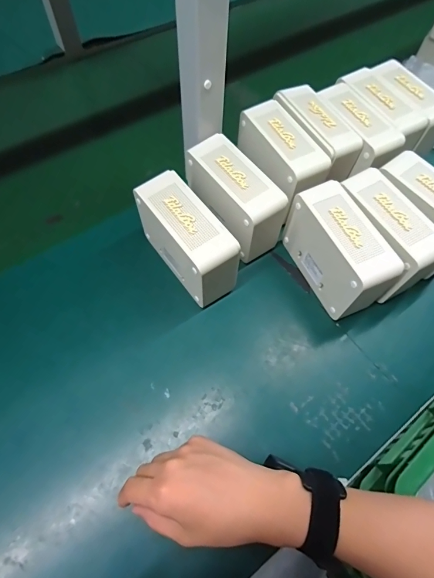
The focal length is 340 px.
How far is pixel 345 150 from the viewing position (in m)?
0.441

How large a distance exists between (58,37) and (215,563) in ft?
2.789

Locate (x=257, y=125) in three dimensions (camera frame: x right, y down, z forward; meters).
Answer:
(0.053, -0.214, 0.448)

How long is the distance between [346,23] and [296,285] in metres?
0.738

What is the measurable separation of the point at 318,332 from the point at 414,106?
0.340m

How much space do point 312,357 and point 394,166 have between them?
258 millimetres

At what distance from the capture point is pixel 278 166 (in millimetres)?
436

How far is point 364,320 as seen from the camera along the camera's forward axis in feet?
1.443

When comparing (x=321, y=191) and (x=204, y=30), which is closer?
(x=204, y=30)

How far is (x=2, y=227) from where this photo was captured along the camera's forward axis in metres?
0.510

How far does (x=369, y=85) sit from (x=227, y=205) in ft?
0.949

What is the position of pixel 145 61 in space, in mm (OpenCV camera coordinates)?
(-147, -466, 703)

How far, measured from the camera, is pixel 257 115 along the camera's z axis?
0.455m

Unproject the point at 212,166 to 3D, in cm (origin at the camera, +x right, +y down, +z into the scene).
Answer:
(-0.5, -14.8, 41.3)

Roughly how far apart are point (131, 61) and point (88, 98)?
0.377 feet

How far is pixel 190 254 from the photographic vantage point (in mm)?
358

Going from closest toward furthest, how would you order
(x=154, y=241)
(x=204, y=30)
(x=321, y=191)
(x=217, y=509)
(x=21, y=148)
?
1. (x=217, y=509)
2. (x=204, y=30)
3. (x=321, y=191)
4. (x=154, y=241)
5. (x=21, y=148)

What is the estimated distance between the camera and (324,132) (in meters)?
0.442

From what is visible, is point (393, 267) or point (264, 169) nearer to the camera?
point (393, 267)

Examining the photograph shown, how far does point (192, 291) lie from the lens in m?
0.428

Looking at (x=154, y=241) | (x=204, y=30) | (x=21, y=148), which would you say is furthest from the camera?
(x=21, y=148)

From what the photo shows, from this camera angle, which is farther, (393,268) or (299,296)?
(299,296)

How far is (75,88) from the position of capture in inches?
27.47
